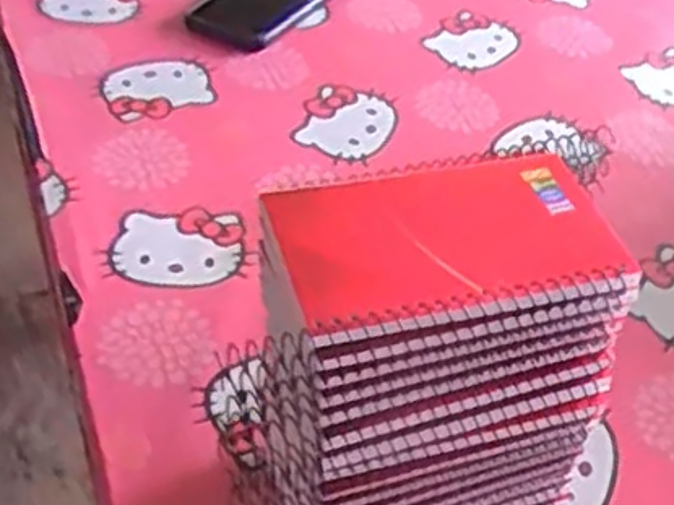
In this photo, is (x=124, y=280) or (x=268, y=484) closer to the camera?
(x=268, y=484)

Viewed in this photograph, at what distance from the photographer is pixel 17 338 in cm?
167.2

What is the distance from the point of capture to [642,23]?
2.858 feet

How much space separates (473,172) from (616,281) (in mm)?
78

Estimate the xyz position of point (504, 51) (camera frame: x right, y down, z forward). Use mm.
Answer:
(138, -166, 831)

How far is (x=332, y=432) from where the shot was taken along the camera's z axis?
395 mm

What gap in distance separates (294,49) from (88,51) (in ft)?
0.520

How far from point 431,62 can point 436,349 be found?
1.566ft

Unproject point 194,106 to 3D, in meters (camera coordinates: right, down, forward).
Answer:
(-0.103, -0.107, 0.766)

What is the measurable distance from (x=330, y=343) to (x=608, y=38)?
0.583 metres

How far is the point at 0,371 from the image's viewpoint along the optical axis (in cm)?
161.2

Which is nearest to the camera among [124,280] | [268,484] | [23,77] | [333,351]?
[333,351]

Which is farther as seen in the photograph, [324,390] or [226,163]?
[226,163]

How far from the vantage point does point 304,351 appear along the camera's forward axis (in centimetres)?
36.2

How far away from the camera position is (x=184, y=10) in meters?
0.856

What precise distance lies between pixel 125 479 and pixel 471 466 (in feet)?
0.609

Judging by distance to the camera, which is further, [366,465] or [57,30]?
[57,30]

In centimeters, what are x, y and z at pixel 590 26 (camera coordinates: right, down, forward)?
(22.0, -19.6, 86.8)

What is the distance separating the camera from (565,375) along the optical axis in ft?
1.385

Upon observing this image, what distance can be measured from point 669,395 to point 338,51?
401 millimetres

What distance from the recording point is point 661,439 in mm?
533

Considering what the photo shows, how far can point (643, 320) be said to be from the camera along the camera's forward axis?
0.590 metres

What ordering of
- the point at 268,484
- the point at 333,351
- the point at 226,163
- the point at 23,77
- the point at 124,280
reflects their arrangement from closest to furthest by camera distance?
the point at 333,351 < the point at 268,484 < the point at 124,280 < the point at 226,163 < the point at 23,77
